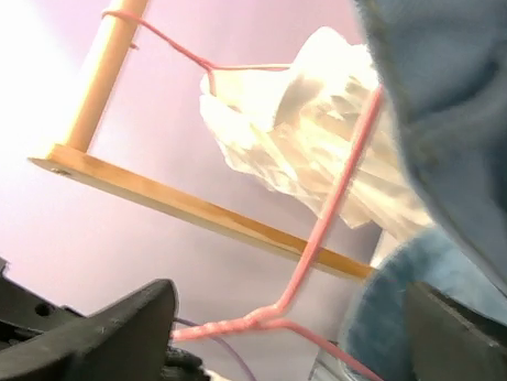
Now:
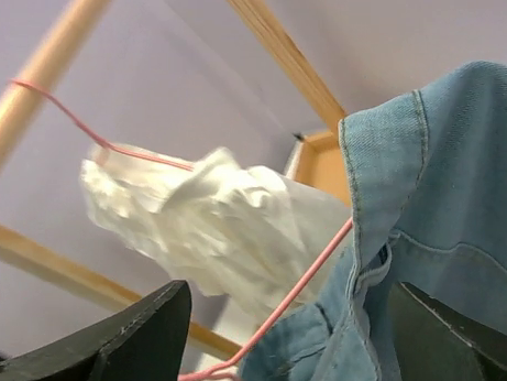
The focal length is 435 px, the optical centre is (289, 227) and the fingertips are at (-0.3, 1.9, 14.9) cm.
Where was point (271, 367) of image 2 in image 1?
[401, 305]
